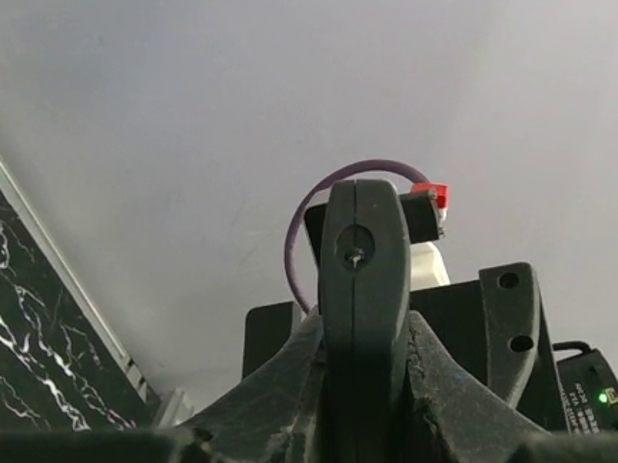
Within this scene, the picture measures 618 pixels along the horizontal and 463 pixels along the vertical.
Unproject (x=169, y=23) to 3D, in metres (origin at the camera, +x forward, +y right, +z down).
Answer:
(0.691, -0.148, -0.224)

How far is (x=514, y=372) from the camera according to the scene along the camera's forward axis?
0.634ft

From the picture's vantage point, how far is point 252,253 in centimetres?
78.5

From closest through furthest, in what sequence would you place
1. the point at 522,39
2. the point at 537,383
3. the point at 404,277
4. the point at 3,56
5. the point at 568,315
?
the point at 404,277 < the point at 537,383 < the point at 522,39 < the point at 3,56 < the point at 568,315

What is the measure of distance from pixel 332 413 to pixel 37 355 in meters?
0.632

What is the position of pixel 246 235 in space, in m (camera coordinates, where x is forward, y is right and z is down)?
(0.776, -0.074, 0.005)

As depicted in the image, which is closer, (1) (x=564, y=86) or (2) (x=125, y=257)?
(1) (x=564, y=86)

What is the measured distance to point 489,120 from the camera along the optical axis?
690mm

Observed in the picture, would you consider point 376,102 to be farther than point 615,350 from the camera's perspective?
No

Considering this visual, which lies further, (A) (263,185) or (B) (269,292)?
(B) (269,292)

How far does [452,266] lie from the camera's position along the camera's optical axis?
76.7cm

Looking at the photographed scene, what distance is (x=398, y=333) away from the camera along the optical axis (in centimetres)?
8.9

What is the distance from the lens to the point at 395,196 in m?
0.098

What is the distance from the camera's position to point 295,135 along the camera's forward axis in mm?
721

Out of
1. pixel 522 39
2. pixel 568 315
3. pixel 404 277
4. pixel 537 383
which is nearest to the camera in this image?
pixel 404 277

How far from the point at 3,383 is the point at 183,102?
342 mm

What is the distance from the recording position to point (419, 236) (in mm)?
274

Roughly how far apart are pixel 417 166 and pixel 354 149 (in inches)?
3.01

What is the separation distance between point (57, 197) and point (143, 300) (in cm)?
16.4

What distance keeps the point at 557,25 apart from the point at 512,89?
0.080 metres

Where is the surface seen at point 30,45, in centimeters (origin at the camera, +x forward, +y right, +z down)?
(71.5, -30.2, -20.4)

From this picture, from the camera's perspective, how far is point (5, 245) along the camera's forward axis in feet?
2.210
